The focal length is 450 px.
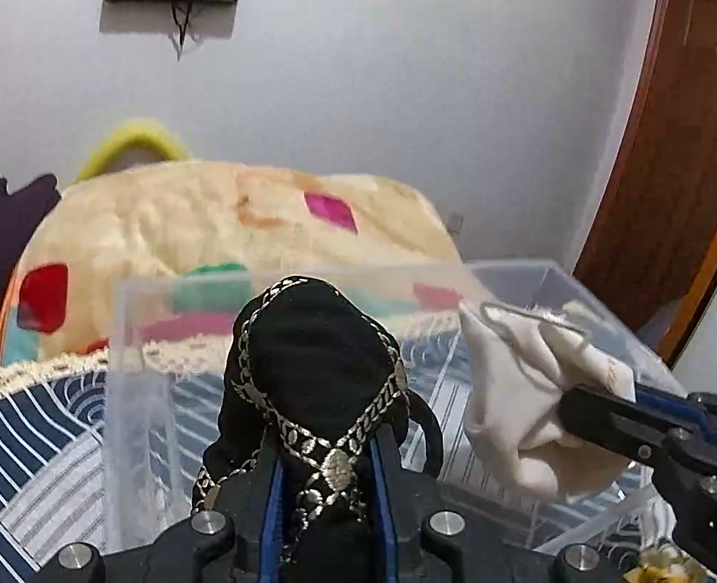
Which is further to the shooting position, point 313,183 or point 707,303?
point 707,303

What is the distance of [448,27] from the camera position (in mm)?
1411

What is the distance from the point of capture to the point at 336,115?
4.780ft

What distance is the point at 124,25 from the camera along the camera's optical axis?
40.14 inches

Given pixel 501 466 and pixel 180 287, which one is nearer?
pixel 501 466

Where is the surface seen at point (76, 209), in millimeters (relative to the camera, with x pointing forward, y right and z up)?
(538, -401, 127)

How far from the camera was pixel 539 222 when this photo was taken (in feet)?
6.949

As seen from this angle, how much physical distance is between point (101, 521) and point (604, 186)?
2494 mm

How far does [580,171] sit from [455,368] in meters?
2.183

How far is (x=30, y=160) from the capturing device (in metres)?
1.092

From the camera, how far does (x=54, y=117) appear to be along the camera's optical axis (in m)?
1.063

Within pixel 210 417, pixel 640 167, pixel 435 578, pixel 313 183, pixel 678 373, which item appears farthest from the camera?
pixel 640 167

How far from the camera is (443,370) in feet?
0.903

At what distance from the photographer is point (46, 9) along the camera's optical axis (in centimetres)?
87.2

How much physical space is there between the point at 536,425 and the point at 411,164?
64.12 inches

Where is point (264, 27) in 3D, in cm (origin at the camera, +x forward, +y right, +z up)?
(119.9, -27.9, 83.8)

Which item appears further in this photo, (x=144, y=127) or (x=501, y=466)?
(x=144, y=127)

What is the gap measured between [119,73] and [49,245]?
92.6 cm

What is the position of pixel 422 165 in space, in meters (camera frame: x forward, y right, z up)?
(1.692, 0.252, 0.498)

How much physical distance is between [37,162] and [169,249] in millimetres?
1025

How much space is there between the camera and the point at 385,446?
100 millimetres

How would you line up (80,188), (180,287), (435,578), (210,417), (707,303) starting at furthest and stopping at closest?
(707,303)
(80,188)
(210,417)
(180,287)
(435,578)

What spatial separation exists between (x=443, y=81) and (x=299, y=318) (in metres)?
1.656
